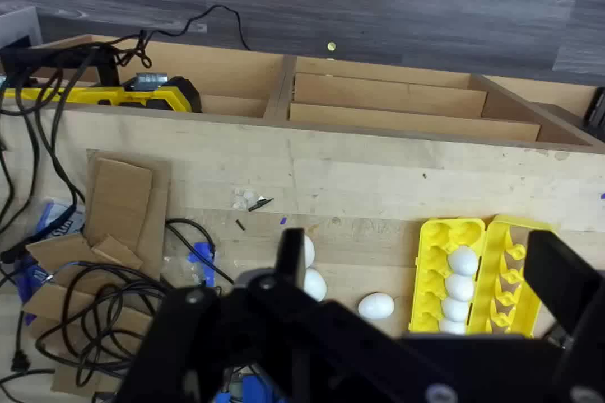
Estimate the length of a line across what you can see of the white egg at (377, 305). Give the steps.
Actual size ~ 6.1 cm
Edges: (358, 305), (394, 305)
Size in the image = 394 - 358 = 36 px
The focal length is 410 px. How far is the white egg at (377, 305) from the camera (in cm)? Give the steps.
Depth = focal length * actual size / size in the image = 410 * 6.1 / 36 = 69.5 cm
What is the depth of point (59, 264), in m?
0.599
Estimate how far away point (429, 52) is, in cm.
142.3
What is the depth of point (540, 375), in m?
0.085
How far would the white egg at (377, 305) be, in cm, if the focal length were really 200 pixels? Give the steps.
Depth = focal length * actual size / size in the image = 200 * 6.1 / 36 = 33.9 cm
